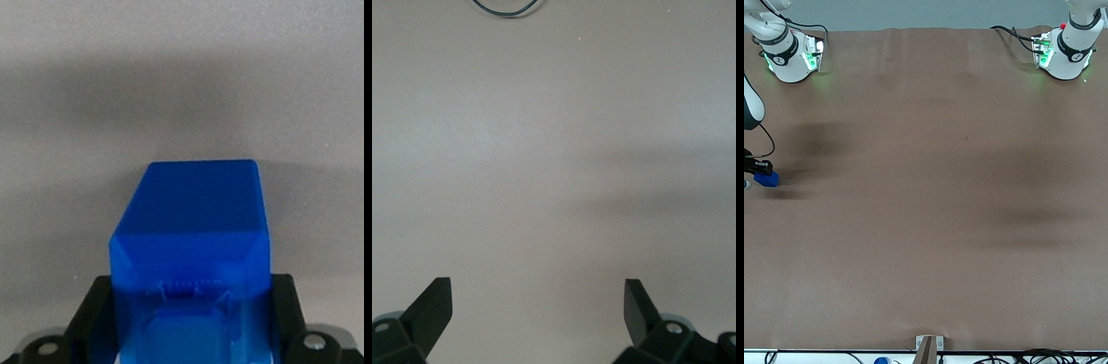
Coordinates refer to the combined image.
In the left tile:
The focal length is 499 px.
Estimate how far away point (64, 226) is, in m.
0.208
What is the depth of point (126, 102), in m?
0.197
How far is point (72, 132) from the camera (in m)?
0.199
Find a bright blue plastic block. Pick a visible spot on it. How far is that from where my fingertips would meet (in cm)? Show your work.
Where the fingertips would meet: pixel (197, 287), depth ≈ 15.5 cm
Bright blue plastic block: pixel (192, 257), depth ≈ 14.1 cm
Forward = object depth - fingertip depth = 14.1 - 15.5 = -1.4 cm
Right of the fingertips ≈ 0.0 cm
Down from the fingertips ≈ -1.4 cm
Straight-line distance = √(forward² + right² + down²) = √((-1.4)² + 0.0² + (-1.4)²) = 2.0 cm
